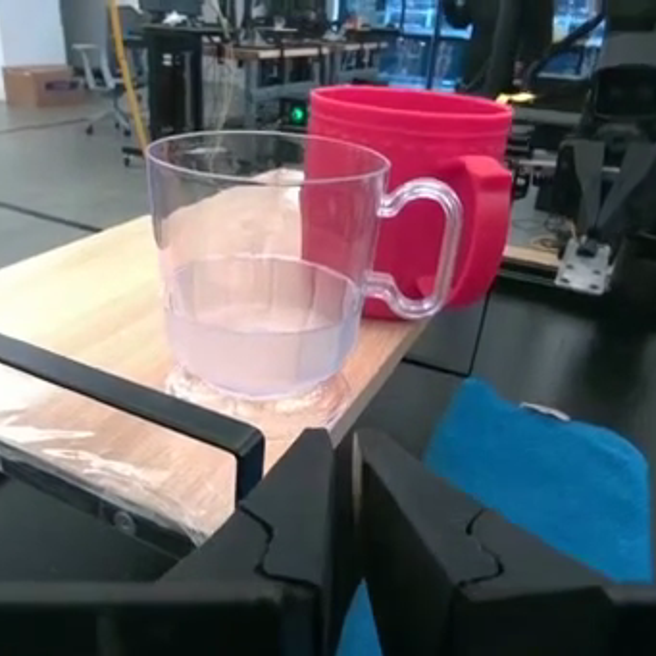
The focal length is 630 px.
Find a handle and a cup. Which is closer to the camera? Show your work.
Handle: at (424, 189), depth ≈ 18.6 cm
Cup: at (274, 201), depth ≈ 16.2 cm
Comparison: 16.2 < 18.6
Answer: cup
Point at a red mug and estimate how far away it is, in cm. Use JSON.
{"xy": [437, 133], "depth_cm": 23.1}
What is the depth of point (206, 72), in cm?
488.1
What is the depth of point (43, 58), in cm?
572.7
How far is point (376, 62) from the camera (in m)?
5.390
